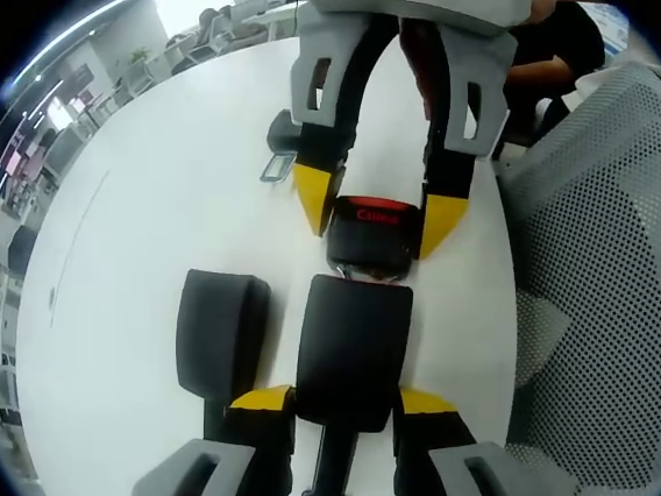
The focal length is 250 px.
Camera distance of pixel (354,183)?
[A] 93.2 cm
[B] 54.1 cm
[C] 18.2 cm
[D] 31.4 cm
[C] 18.2 cm

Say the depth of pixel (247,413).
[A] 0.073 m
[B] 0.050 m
[A] 0.073 m

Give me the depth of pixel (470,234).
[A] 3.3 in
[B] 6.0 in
[B] 6.0 in

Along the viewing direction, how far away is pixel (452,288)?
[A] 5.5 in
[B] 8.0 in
[A] 5.5 in

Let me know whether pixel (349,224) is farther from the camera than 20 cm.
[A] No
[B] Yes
[A] No

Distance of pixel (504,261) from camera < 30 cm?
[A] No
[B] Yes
[B] Yes

